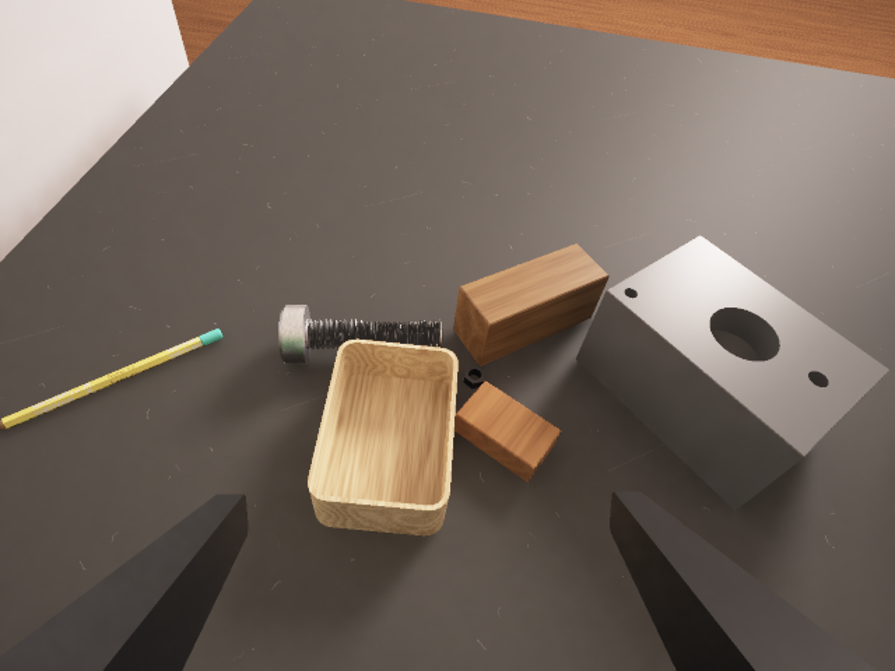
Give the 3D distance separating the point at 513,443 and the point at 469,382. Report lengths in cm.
5.8
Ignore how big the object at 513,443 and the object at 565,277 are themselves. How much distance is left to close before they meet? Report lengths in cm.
2.4
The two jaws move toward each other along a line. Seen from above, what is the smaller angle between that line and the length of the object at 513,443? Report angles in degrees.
38
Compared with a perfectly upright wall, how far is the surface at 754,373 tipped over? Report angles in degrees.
90
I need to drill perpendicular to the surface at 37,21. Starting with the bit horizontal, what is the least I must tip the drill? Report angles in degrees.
0
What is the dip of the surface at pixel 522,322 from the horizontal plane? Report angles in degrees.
90
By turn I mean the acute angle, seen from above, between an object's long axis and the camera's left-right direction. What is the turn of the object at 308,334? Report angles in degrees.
4
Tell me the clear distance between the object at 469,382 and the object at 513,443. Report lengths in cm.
0.7
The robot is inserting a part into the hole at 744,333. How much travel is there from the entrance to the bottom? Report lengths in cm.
2.2
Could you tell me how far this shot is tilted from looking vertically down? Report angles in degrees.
39
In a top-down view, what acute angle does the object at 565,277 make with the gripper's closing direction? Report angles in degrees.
29
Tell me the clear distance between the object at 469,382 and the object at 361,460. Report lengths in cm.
1.0
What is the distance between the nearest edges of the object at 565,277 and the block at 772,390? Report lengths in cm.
2.0
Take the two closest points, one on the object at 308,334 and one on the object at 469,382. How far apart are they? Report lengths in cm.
2.1
